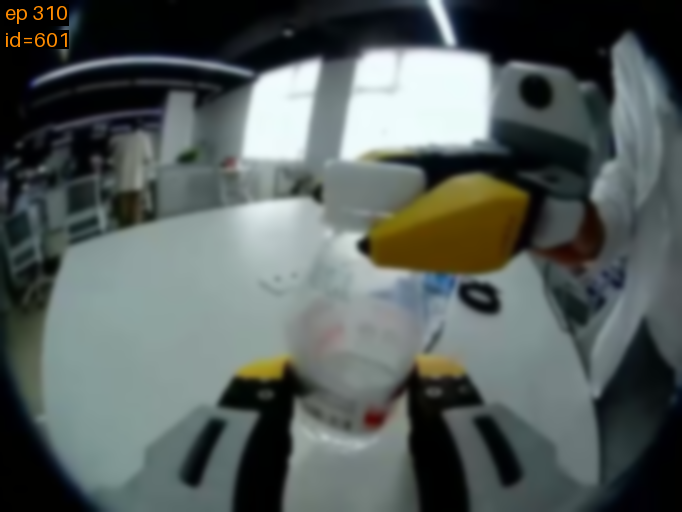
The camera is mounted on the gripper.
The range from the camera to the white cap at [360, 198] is 0.07 m.
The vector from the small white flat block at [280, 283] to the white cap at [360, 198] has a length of 0.35 m.
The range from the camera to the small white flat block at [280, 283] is 0.39 m.
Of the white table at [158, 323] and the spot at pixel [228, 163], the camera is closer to the white table at [158, 323].
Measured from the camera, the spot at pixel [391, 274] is 0.07 m away.
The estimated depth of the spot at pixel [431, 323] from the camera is 0.32 m.
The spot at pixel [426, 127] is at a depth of 2.19 m.
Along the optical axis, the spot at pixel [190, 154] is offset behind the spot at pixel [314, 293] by 2.53 m.
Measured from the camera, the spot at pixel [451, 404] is 0.06 m away.
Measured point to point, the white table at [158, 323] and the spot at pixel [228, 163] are 3.60 m apart.
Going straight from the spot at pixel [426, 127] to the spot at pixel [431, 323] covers 2.58 m.
